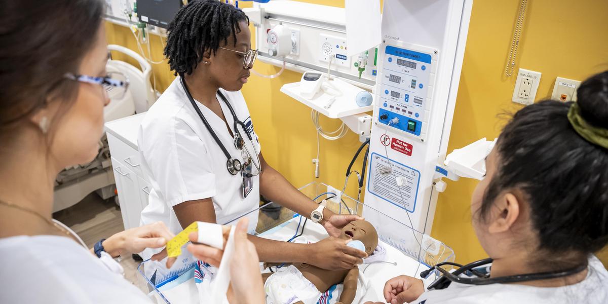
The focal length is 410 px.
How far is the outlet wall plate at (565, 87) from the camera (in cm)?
140.2
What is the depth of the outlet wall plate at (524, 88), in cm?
148.4
